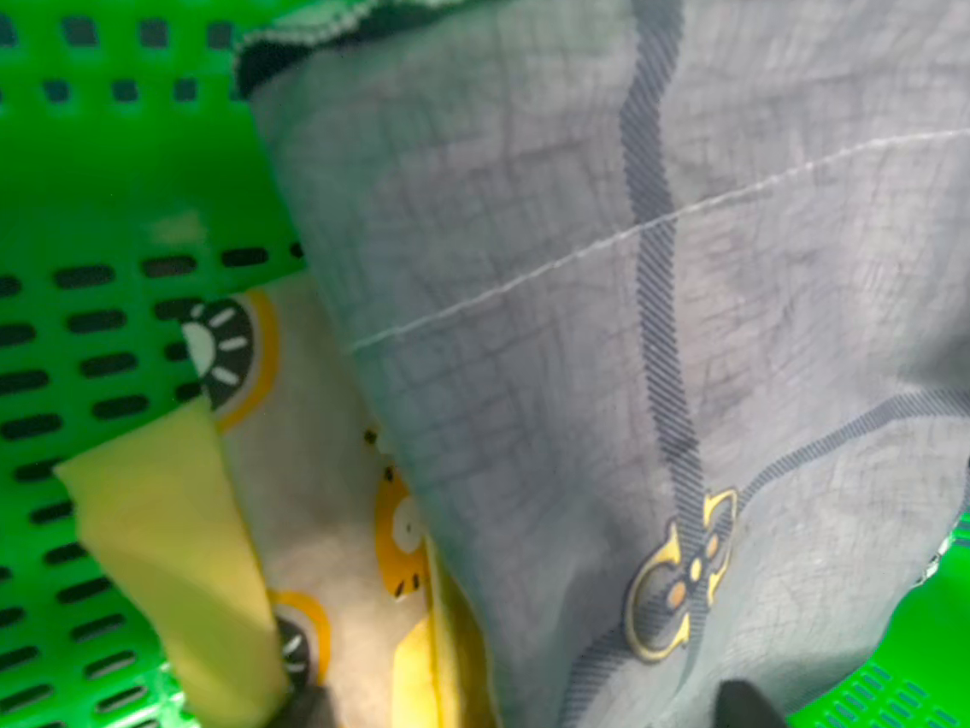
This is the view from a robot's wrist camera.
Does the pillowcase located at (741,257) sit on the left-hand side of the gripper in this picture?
Nope.
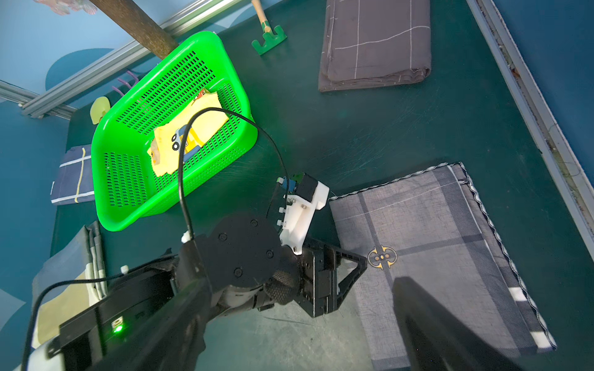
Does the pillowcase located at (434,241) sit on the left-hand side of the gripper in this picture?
Nope.
